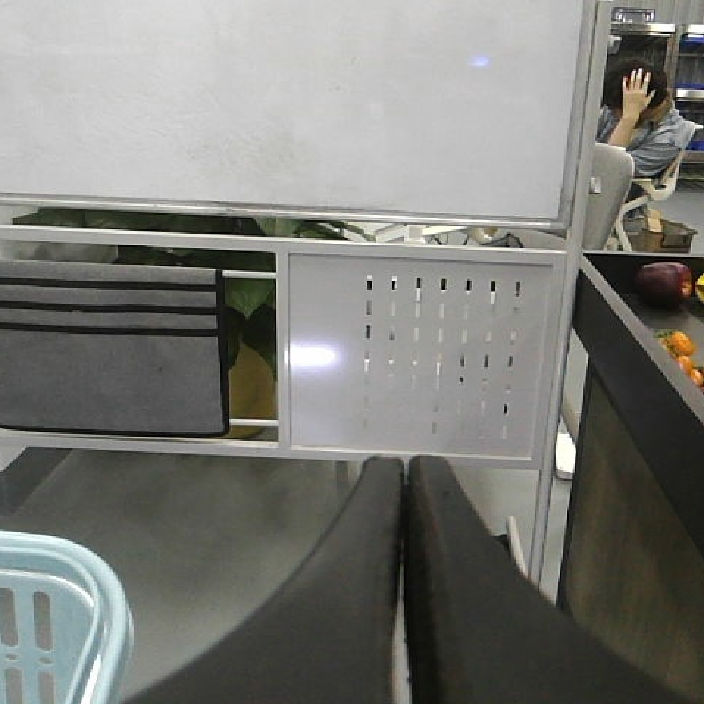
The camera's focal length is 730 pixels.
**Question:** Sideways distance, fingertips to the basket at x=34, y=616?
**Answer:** left by 6.7 in

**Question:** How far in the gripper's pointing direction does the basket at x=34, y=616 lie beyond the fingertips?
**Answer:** around 6.7 in

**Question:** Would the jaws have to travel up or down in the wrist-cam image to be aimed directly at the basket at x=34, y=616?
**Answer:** down

